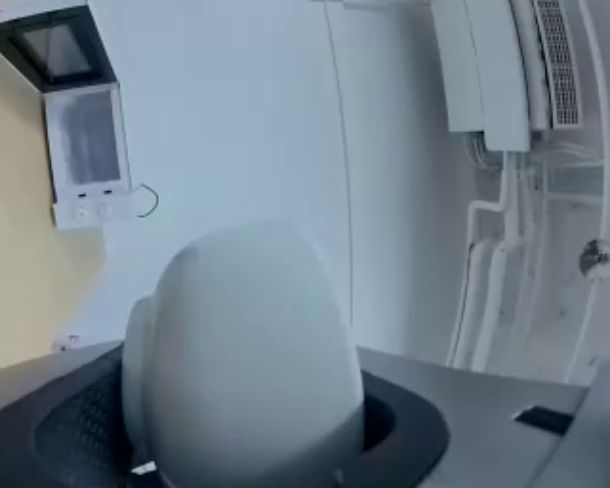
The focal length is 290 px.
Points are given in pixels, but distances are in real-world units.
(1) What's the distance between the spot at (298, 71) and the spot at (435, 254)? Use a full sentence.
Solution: distance from the spot at (298, 71) to the spot at (435, 254) is roughly 157.6 cm
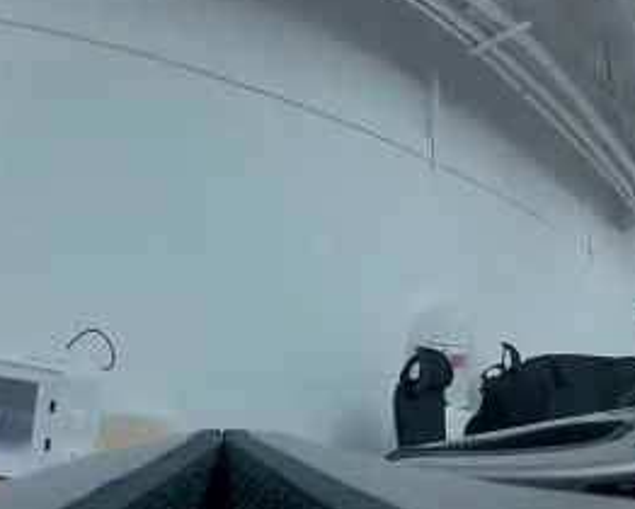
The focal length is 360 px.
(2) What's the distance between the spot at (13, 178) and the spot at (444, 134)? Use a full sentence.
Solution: distance from the spot at (13, 178) to the spot at (444, 134) is roughly 217.5 cm
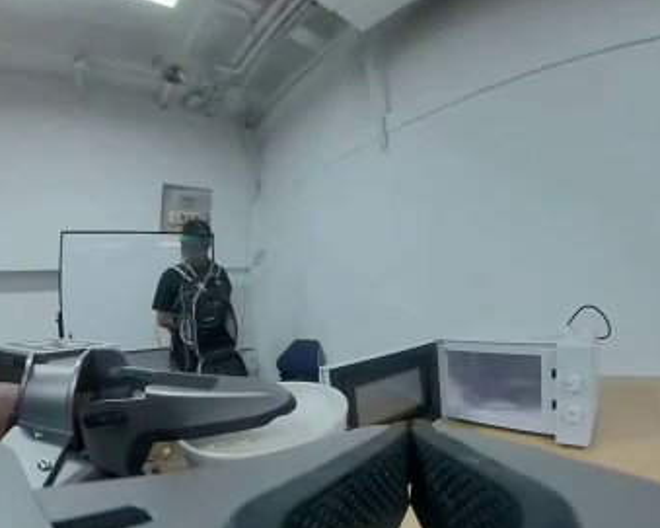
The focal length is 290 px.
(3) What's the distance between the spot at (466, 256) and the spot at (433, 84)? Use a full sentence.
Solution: distance from the spot at (466, 256) to the spot at (433, 84) is roughly 98.3 cm
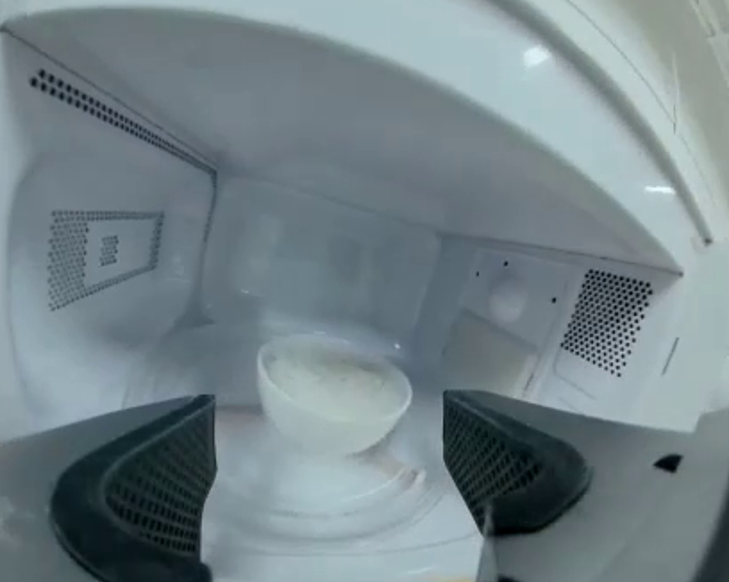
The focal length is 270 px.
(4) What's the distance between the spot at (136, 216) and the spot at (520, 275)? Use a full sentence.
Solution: distance from the spot at (136, 216) to the spot at (520, 275) is roughly 32.0 cm
